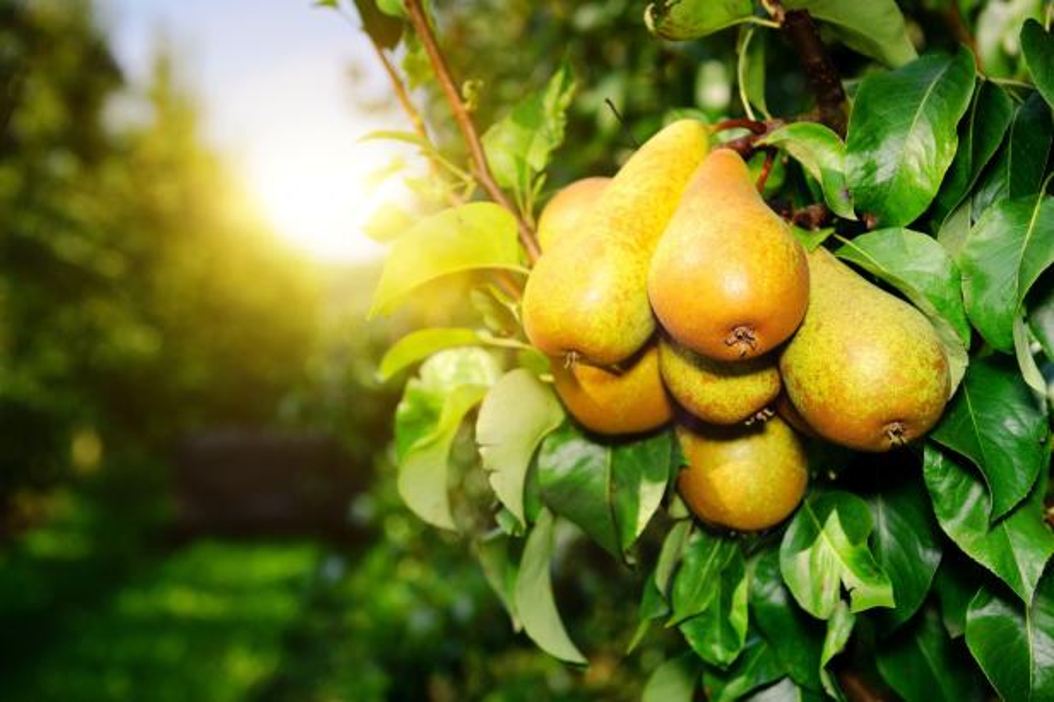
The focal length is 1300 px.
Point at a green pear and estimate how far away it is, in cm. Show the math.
Position in the image: (611, 255)
Edge pixels: (558, 356), (688, 120)
Apparent size = √((688 - 558)² + (356 - 120)²) = 269 px
True size ≈ 11.1 cm
Depth = focal length · true size / apparent size = 1300 · 11.1 / 269 = 53.6 cm
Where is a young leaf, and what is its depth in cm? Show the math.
Position in the image: (905, 134)
Edge pixels: (871, 214), (941, 55)
Apparent size = √((941 - 871)² + (214 - 55)²) = 174 px
True size ≈ 7.1 cm
Depth = focal length · true size / apparent size = 1300 · 7.1 / 174 = 53.0 cm
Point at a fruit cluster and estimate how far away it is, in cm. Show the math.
Position in the image: (722, 329)
Edge pixels: (544, 209), (897, 446)
Apparent size = √((897 - 544)² + (446 - 209)²) = 425 px
True size ≈ 17.3 cm
Depth = focal length · true size / apparent size = 1300 · 17.3 / 425 = 52.9 cm
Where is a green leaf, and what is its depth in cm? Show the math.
Position in the image: (437, 427)
Edge pixels: (414, 511), (459, 350)
Apparent size = √((459 - 414)² + (511 - 350)²) = 167 px
True size ≈ 8.2 cm
Depth = focal length · true size / apparent size = 1300 · 8.2 / 167 = 63.8 cm
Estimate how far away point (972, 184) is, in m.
0.540
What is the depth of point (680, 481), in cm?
59.6
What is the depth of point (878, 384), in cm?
50.1
